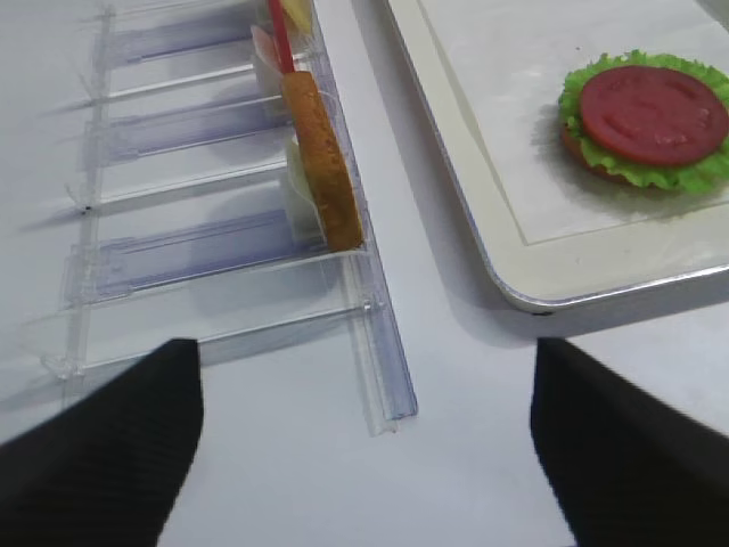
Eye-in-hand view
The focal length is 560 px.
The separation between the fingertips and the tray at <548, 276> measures 217 mm.
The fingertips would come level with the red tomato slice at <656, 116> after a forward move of 235 mm.
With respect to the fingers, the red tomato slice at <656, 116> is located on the right.
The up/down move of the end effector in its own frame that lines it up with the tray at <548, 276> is 59 mm down.
